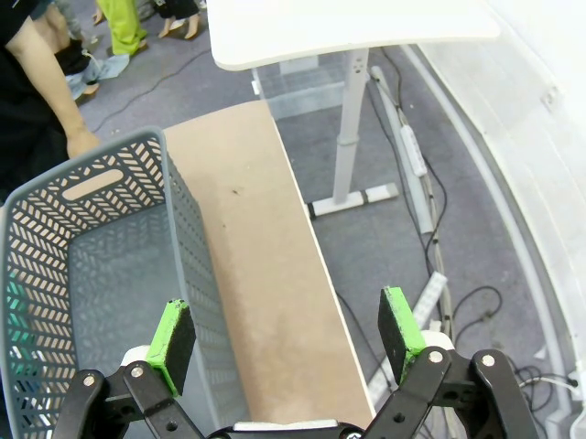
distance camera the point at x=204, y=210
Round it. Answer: 39 centimeters
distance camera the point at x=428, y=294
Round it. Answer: 117 centimeters
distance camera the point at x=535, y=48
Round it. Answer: 83 centimeters
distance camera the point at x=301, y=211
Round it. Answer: 38 centimeters
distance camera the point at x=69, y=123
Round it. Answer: 56 centimeters
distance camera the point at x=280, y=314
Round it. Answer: 34 centimeters
